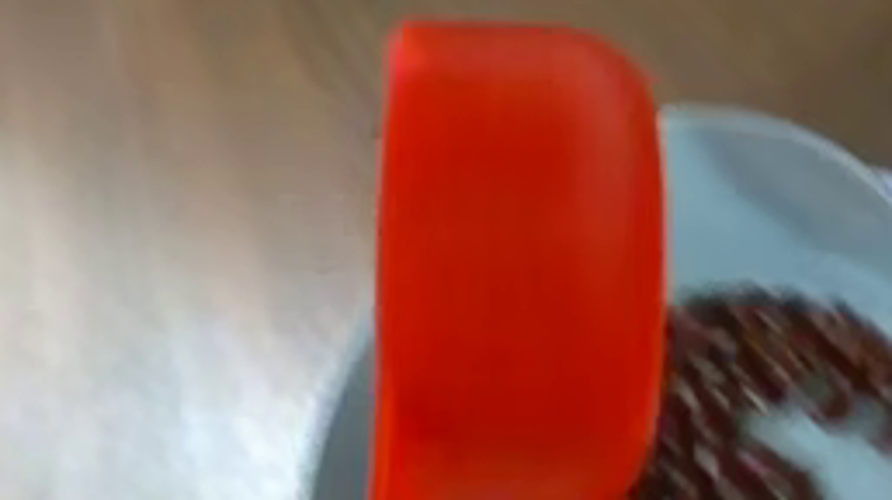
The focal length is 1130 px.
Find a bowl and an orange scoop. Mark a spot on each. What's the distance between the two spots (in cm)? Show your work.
Bowl: pixel (793, 223), depth ≈ 18.9 cm
Orange scoop: pixel (522, 178), depth ≈ 10.2 cm
Offset in the image plane ≈ 5.6 cm
Depth offset = 18.9 − 10.2 = 8.7 cm
Distance = √(offset in the image plane² + depth offset²) = √(5.6² + 8.7²) = 10.3 cm
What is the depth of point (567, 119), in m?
0.105
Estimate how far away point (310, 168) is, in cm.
42.0
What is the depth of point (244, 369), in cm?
39.1
